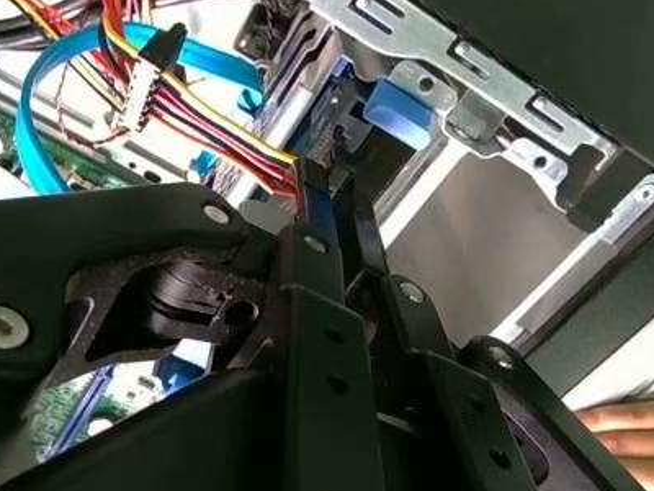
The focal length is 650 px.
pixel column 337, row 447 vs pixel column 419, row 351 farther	pixel column 419, row 351
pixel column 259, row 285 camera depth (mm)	114
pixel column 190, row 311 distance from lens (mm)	109
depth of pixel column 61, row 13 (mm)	224
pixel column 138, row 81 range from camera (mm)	143
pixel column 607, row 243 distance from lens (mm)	166
